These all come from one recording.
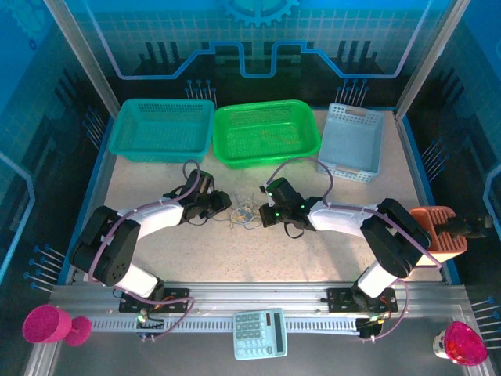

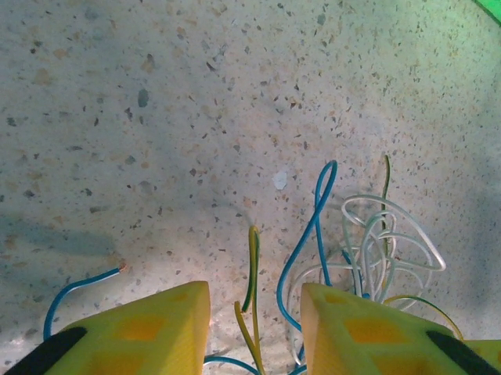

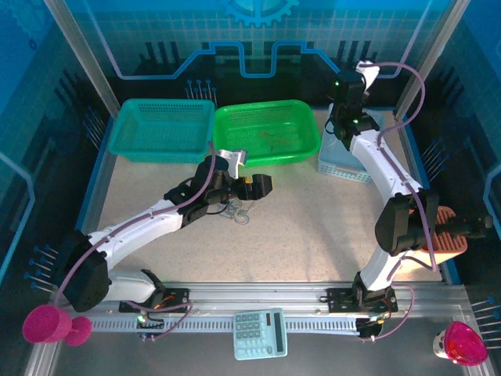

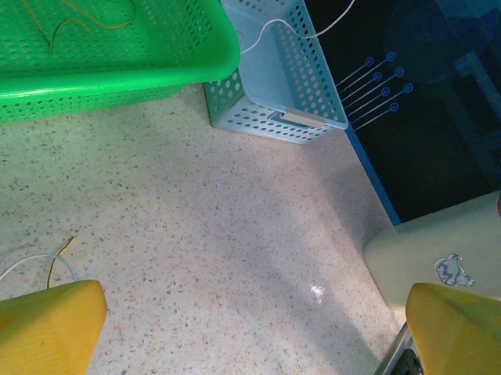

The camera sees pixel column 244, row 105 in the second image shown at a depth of 11.6 cm.
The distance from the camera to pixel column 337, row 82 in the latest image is 69.7 cm.
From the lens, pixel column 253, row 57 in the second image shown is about 11.5 cm away.
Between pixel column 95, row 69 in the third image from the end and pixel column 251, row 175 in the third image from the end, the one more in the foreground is pixel column 95, row 69 in the third image from the end.
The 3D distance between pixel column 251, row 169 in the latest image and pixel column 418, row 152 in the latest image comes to 39.0 cm.
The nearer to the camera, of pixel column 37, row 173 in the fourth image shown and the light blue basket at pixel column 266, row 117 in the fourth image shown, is pixel column 37, row 173 in the fourth image shown.
